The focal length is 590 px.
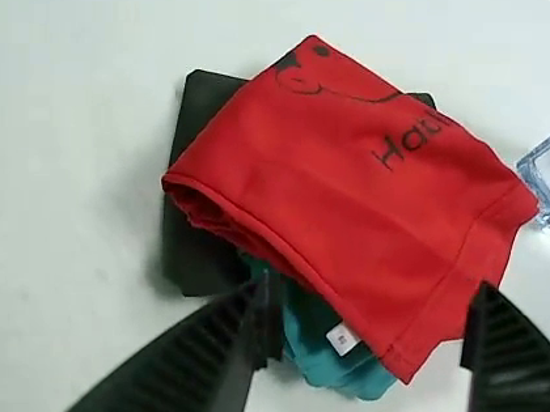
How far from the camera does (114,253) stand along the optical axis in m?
0.337

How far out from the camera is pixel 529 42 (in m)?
0.451

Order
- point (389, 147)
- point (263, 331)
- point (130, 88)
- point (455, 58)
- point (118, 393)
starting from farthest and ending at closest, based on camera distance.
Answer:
1. point (455, 58)
2. point (130, 88)
3. point (389, 147)
4. point (263, 331)
5. point (118, 393)

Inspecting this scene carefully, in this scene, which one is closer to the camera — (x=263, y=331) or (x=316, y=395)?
(x=263, y=331)

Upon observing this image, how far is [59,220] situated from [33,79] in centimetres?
9.3

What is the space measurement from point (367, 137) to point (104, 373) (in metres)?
0.186

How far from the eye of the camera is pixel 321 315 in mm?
301

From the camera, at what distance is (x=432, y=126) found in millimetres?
325

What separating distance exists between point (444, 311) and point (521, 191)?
0.300ft

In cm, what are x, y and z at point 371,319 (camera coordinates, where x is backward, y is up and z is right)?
(-28.7, -5.6, 4.7)

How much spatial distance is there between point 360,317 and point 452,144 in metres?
0.113

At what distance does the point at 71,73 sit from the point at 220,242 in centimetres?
14.9

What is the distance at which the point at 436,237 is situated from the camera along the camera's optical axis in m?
0.312

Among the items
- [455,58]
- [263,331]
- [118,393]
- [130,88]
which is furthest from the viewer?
[455,58]

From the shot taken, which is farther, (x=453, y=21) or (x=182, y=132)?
(x=453, y=21)

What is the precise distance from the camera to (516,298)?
368 mm

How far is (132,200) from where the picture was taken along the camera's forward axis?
0.351 meters

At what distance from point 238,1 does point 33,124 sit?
0.161 m

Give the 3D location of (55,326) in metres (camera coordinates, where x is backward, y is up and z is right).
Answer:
(-0.318, -0.063, -0.114)

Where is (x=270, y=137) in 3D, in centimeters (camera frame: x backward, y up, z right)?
(-30.4, 3.5, -0.2)

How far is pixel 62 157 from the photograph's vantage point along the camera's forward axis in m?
0.354

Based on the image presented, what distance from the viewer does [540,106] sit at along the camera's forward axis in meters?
0.430
